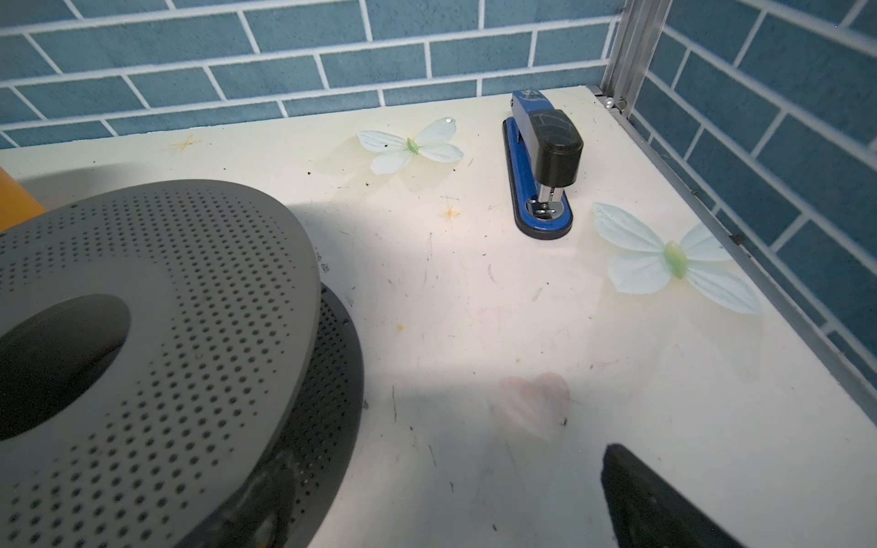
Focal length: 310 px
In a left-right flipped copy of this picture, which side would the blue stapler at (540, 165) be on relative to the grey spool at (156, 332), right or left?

left

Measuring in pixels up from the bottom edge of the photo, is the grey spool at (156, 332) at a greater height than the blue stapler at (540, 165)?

no

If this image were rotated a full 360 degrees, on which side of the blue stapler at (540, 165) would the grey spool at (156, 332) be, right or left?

left

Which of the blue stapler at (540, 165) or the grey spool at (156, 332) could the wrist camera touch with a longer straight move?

the blue stapler

